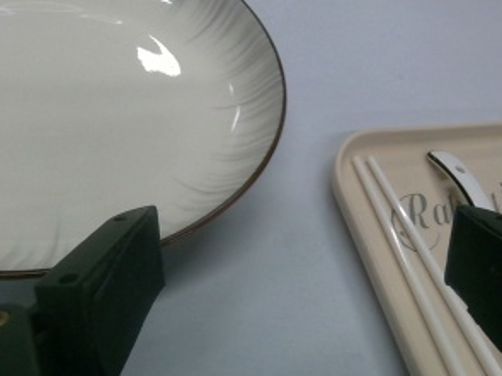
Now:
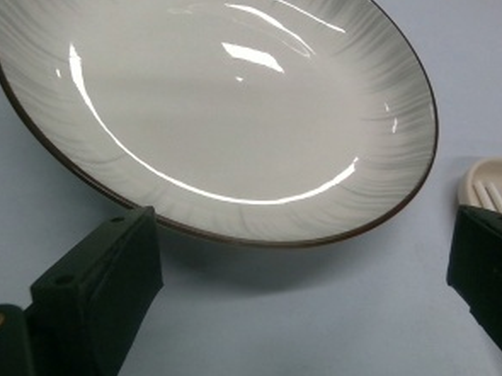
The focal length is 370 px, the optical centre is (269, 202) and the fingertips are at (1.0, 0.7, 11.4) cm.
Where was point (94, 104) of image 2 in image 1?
out of view
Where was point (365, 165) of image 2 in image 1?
[213, 159]
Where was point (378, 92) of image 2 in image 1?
[234, 77]
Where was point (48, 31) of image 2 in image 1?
out of view
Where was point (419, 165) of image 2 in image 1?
[261, 153]
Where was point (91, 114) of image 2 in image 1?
out of view
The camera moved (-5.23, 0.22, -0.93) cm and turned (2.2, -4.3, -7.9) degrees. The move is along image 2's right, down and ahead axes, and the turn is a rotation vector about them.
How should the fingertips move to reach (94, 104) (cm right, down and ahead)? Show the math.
Match in image 1: out of view, so can't triangulate
Depth by eye ~ 14.6 cm
Right of the camera = (x - centre x) * depth / focal length = (94 - 269) * 14.6 / 370 = -6.9 cm
Down from the camera = (y - centre y) * depth / focal length = (104 - 202) * 14.6 / 370 = -3.9 cm
From the fingertips = (right, down, depth) - fingertips = (-6.9, -3.9, 14.6) - (1.0, 0.7, 11.4) = (-7.9, -4.6, 3.2) cm
Between the fingers? no
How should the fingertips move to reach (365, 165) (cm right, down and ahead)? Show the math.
Match in image 1: (213, 159)
Lens distortion: small
Corrected for the turn = (213, 159) rotated by (-2.2, 4.3, 7.9) degrees = (247, 168)
Parallax in x = 247 - 365 = -118 px
Pixels from centre = 247 - 269 = -22 px
Depth = (focal length * move right - pixels from centre * move ahead) / parallax = (370 * (-5.23) - (-22) * (-0.93)) / (-118) = (-1935.1 - 20.46) / (-118) = -1955.56 / (-118) = 16.6 cm
Right of the camera = (x - centre x) * depth / focal length = (365 - 269) * 16.6 / 370 = 4.3 cm
Down from the camera = (y - centre y) * depth / focal length = (165 - 202) * 16.6 / 370 = -1.7 cm
From the fingertips = (right, down, depth) - fingertips = (4.3, -1.7, 16.6) - (1.0, 0.7, 11.4) = (3.3, -2.4, 5.2) cm
Between the fingers? no
